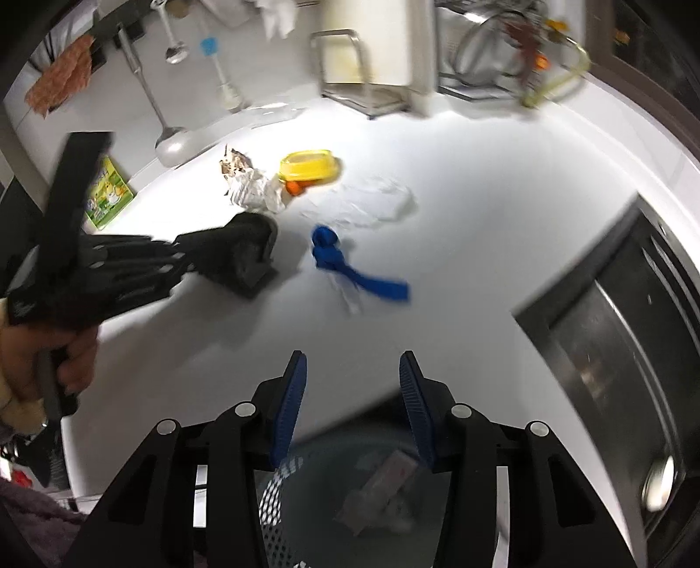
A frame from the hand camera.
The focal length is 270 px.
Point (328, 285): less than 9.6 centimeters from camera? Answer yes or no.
No.

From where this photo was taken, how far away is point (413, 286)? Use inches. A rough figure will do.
I'd say 8 inches.

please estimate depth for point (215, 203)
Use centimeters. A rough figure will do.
Its depth is about 32 centimeters.

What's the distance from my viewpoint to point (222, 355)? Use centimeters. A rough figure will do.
21 centimeters.

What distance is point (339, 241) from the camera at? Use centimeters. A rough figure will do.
25 centimeters, roughly.

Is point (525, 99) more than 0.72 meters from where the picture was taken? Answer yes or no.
No.

